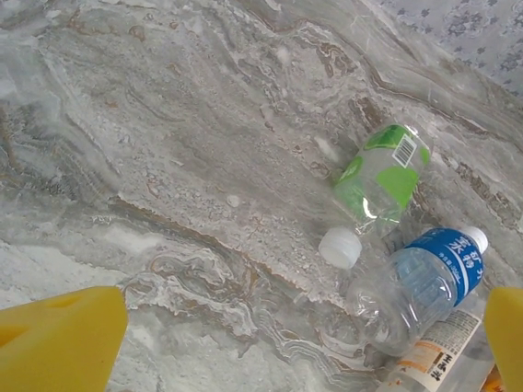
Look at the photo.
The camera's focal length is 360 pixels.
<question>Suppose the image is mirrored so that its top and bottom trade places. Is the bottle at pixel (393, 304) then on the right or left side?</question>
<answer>right</answer>
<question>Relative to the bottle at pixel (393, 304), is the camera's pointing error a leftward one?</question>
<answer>yes</answer>
